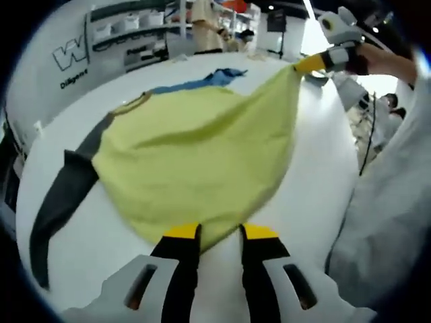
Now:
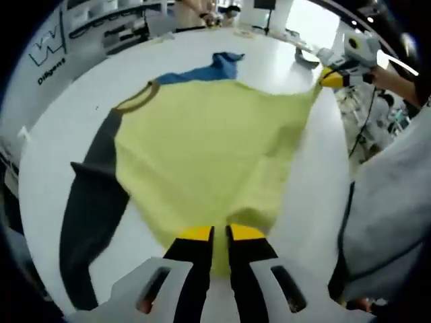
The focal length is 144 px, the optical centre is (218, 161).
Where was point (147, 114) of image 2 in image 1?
[133, 117]
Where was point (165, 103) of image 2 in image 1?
[151, 109]
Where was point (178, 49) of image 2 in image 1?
[185, 67]
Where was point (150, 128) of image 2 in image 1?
[130, 127]
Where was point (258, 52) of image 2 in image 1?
[264, 70]
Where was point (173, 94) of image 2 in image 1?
[161, 101]
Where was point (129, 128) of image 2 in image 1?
[115, 127]
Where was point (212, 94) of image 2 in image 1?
[198, 101]
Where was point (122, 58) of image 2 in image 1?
[135, 73]
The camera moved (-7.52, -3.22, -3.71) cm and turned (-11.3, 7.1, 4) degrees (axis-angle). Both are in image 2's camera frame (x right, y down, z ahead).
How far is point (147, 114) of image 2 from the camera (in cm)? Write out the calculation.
In image 1: (133, 117)
Lens distortion: too large to triangulate
Estimated depth ≈ 23.9 cm
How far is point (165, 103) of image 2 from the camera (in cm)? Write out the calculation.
In image 1: (151, 109)
Lens distortion: too large to triangulate
Estimated depth ≈ 25.8 cm
